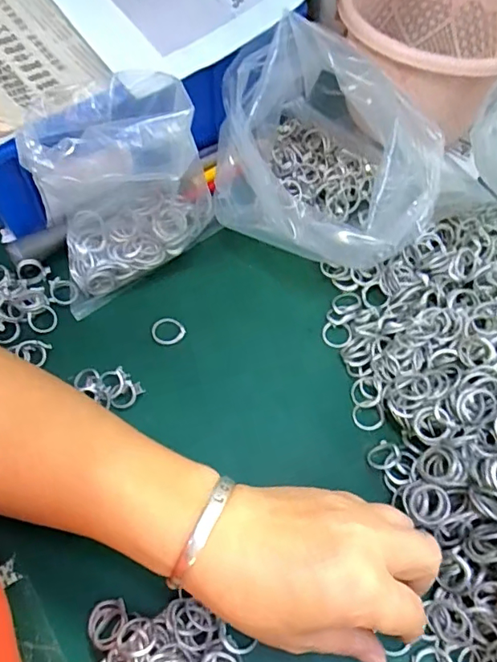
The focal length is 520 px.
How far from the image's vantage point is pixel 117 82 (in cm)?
35.4

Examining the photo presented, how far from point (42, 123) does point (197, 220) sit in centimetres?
12.2

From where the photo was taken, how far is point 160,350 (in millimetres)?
364

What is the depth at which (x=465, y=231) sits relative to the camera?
0.390 metres

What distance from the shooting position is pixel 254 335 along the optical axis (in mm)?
378

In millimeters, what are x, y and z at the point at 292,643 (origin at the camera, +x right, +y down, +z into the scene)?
(20, 139, 215)

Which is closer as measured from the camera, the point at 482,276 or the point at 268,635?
the point at 268,635

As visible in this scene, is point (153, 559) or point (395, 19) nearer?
point (153, 559)

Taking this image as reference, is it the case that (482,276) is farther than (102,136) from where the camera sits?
Yes

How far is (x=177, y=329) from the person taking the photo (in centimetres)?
37.0

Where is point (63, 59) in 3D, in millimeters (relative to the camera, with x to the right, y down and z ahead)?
(-130, -187, 391)

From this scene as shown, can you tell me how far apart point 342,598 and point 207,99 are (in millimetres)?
364

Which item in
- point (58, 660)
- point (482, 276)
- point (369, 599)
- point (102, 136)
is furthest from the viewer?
point (482, 276)

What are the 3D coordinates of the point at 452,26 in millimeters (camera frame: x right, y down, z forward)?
(172, -254, 480)

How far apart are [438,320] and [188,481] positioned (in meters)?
0.200

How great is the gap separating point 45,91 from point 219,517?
1.023ft

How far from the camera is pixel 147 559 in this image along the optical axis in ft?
0.714

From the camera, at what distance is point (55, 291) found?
385 millimetres

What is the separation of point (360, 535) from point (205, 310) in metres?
0.209

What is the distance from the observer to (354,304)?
14.91 inches

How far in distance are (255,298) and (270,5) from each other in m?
0.212

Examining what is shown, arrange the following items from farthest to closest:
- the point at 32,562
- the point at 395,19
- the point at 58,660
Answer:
the point at 395,19, the point at 32,562, the point at 58,660

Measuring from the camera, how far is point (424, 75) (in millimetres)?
399
